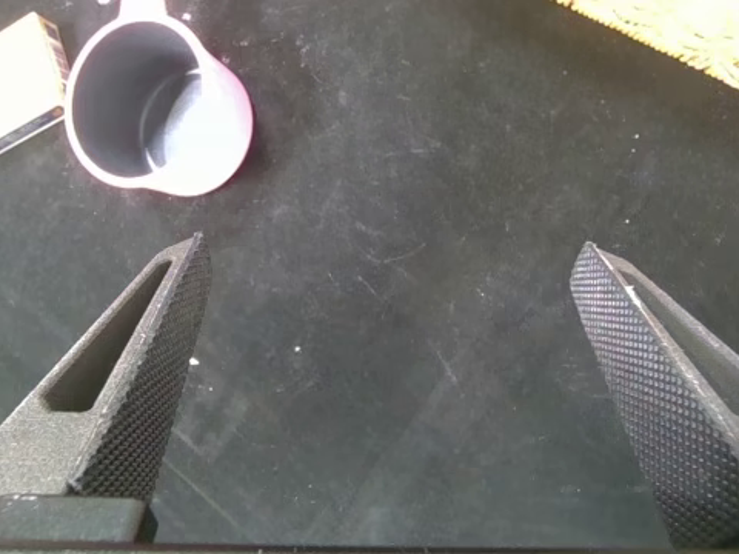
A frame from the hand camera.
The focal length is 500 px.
Query: The spot at pixel [240, 451] or the spot at pixel [636, 126]: which one is farther away from the camera?
Result: the spot at pixel [240, 451]
Query: The spot at pixel [251, 134] or the spot at pixel [655, 66]: which one is farther away from the camera?
Result: the spot at pixel [251, 134]
Query: Measure the straight-line distance from the spot at pixel [564, 206] to the spot at pixel [251, 134]. Answer in centimetres. Round it. Spell it out.
Result: eighteen centimetres
Query: Estimate the camera's range to the spot at pixel [696, 177]. Answer in centimetres. Round it. Spell it out.
Result: twenty-four centimetres
